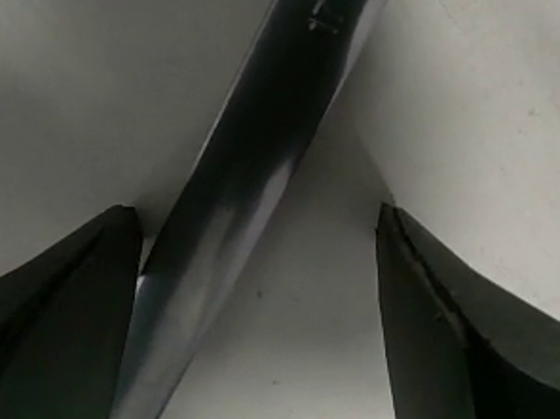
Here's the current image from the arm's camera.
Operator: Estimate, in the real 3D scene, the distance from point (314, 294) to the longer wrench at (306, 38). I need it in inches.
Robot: 2.4 inches
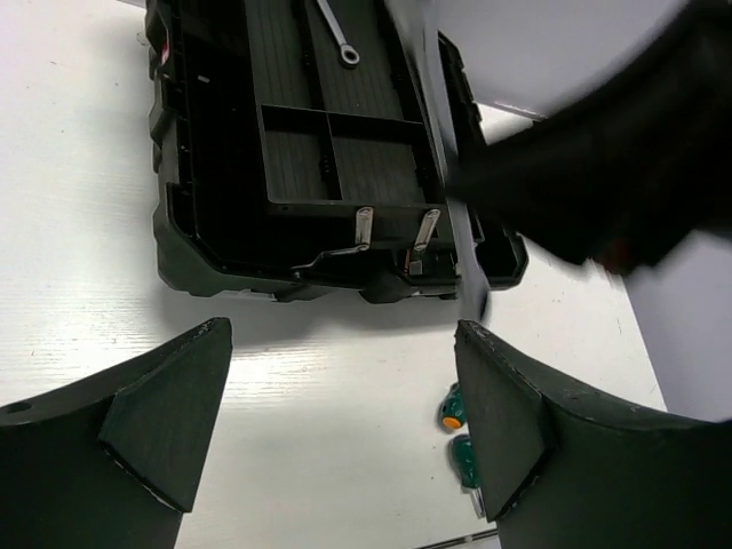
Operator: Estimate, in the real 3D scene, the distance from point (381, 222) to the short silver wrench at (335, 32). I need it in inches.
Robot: 7.7 inches
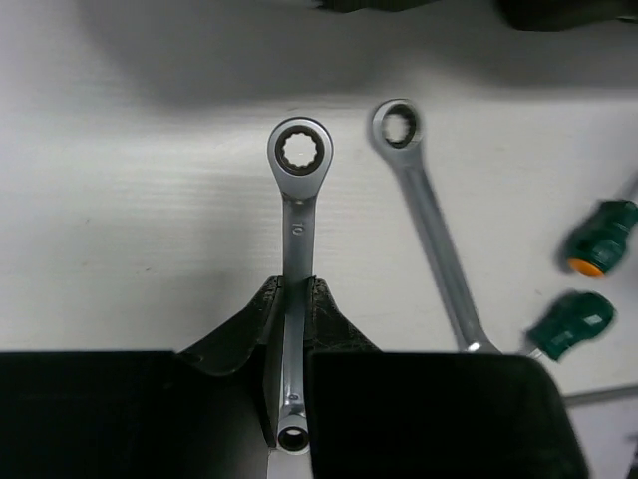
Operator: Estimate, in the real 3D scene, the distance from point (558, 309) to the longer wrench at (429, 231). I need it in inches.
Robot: 5.3 inches
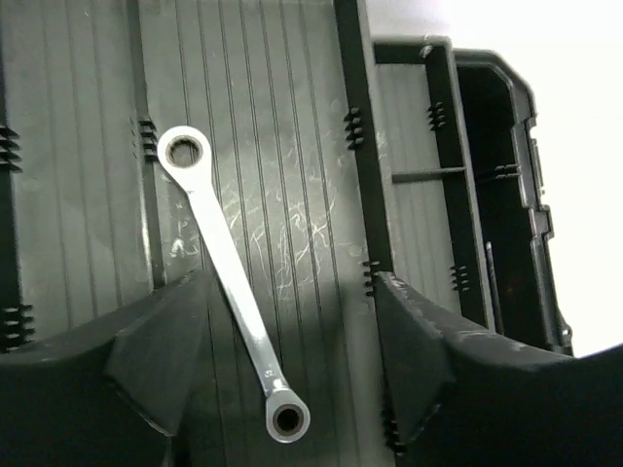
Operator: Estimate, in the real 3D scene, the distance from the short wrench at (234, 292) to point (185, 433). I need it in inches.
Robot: 2.3 inches
